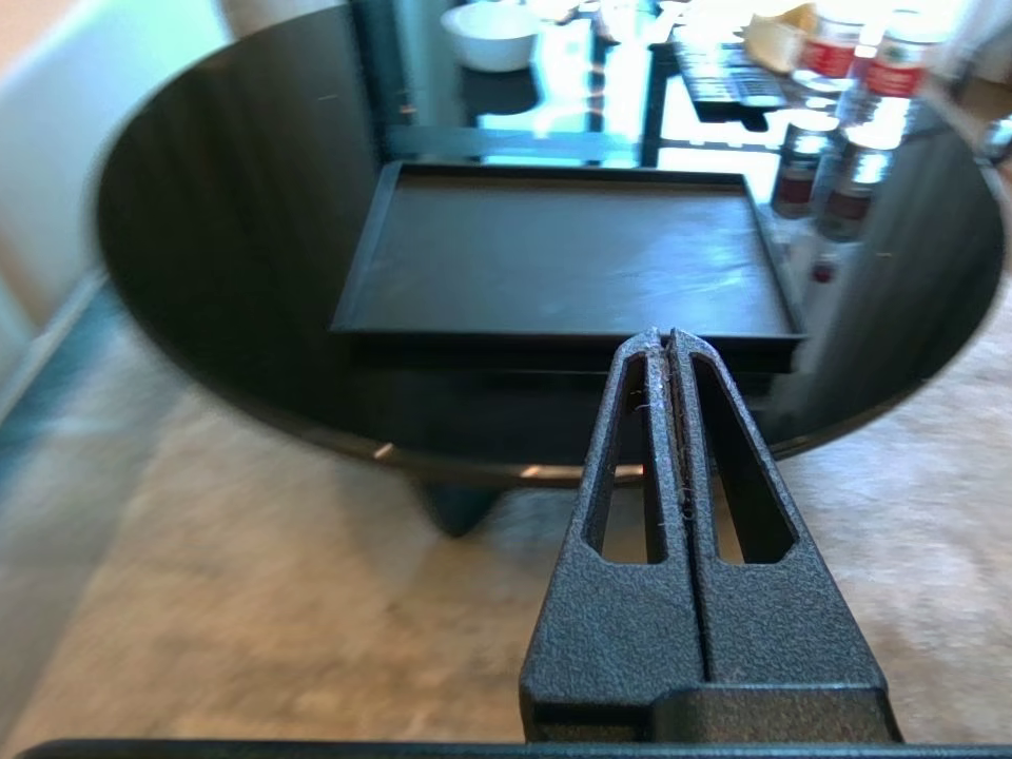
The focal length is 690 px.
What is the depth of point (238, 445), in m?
0.981
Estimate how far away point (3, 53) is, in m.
0.865
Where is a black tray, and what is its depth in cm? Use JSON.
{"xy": [523, 261], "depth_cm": 59.2}
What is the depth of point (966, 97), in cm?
193.8
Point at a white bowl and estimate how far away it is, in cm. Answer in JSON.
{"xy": [504, 45], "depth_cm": 84.6}
